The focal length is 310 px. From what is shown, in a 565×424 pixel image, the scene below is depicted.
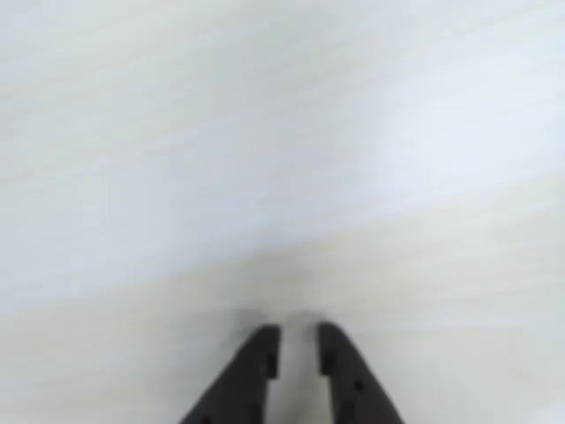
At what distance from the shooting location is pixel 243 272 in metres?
0.119

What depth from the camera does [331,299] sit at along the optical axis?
11.3 cm

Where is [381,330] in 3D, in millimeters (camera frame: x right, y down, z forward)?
(45, 36, 111)

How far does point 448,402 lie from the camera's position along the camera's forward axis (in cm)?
10.8

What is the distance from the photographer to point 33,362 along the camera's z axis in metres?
0.133

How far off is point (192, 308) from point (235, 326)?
19mm

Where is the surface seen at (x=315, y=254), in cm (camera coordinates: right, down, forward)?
(2.2, 0.9, 11.4)

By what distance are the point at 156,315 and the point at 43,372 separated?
59 mm

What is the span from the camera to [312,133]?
114 millimetres

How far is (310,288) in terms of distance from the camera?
115mm

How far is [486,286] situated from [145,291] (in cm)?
12.6

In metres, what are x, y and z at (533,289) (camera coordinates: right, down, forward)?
(0.094, 0.019, 0.103)

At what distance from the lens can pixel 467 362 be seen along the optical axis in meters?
0.107

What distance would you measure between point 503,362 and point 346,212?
0.074 m

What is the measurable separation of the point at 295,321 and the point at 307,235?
0.108 ft

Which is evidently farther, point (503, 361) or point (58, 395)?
point (58, 395)

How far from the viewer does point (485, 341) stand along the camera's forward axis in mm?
106

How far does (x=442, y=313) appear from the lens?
108 millimetres

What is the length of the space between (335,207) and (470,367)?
0.237 feet
